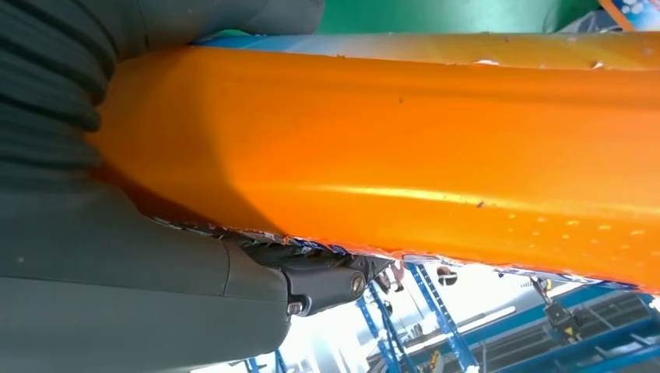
From the camera's viewpoint, the farther of the point at (552, 26) and the point at (435, 28) is the point at (552, 26).
Measured in 3D, the distance from the point at (552, 26) to the point at (545, 15) is 5 centimeters.
In camera coordinates, the point at (545, 15) has a depth of 51 centimeters.
